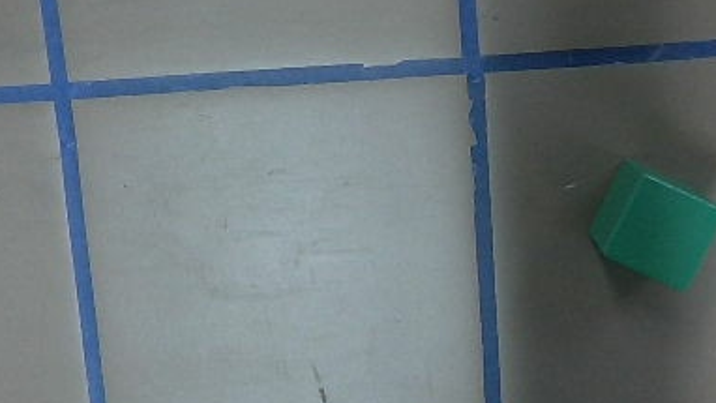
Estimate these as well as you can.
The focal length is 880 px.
Suppose the left side of the image were blacked out. Would the green block @ [656, 229] be hidden?

No.

Sorting the image centre and the green block @ [656, 229] by x ascending, which comes first, the object or the centre?

The centre.

